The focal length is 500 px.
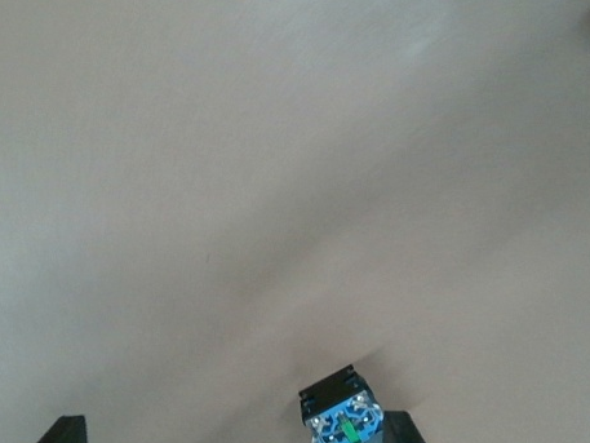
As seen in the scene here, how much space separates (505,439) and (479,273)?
0.098 m

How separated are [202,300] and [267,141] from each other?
0.273 ft

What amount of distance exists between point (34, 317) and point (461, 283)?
213mm

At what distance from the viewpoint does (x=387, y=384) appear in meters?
0.263

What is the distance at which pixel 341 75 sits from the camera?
235 mm

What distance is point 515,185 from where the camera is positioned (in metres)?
0.254

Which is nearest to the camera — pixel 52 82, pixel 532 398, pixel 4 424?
pixel 52 82

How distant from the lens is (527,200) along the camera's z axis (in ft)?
0.840

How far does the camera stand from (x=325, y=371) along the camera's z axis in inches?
10.15

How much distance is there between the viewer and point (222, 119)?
0.231m

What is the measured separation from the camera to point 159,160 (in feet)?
0.756

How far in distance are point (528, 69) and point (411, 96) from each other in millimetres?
59

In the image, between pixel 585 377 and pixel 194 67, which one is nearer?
pixel 194 67

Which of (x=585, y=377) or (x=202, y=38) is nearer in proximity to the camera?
(x=202, y=38)

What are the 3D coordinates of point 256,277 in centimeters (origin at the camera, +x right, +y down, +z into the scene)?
(-1.9, 2.7, 24.5)

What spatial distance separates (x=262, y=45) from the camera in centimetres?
22.8

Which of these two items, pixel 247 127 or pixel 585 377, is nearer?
pixel 247 127

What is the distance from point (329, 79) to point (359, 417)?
0.520 ft

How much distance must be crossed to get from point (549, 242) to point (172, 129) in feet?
0.645

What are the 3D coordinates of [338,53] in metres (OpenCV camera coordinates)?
(0.020, -0.077, 0.233)

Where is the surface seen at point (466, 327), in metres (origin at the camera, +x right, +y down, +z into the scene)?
(0.089, 0.055, 0.263)

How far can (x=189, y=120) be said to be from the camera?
229mm

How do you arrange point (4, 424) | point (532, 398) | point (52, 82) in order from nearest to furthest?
point (52, 82)
point (4, 424)
point (532, 398)
